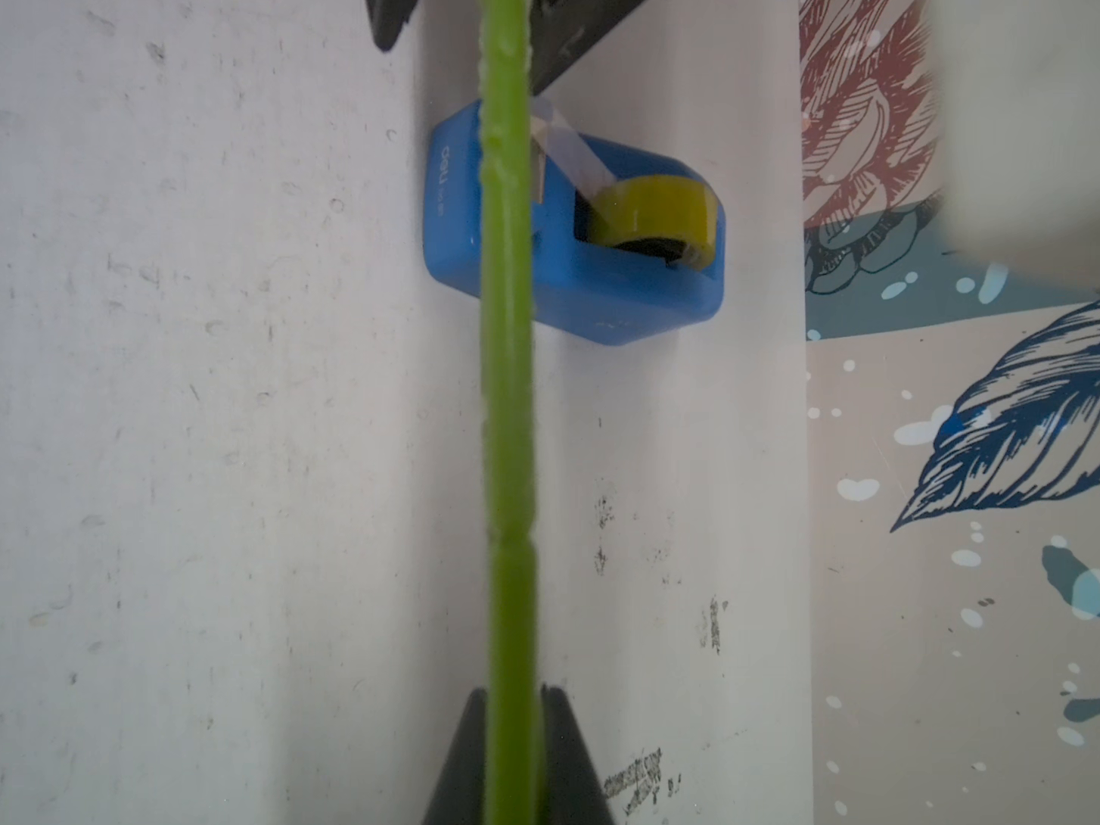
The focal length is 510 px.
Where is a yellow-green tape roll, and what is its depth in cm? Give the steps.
Location: (654, 213)
Edge pixels: (593, 198), (716, 229)
Apparent span = √((716 - 593)² + (229 - 198)²) = 127 px
Actual span ≈ 4.4 cm
Distance from the camera = focal length × actual span / apparent span = 510 × 4.4 / 127 = 17.7 cm
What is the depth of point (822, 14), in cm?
41.7
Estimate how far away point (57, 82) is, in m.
0.113
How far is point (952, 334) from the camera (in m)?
0.363
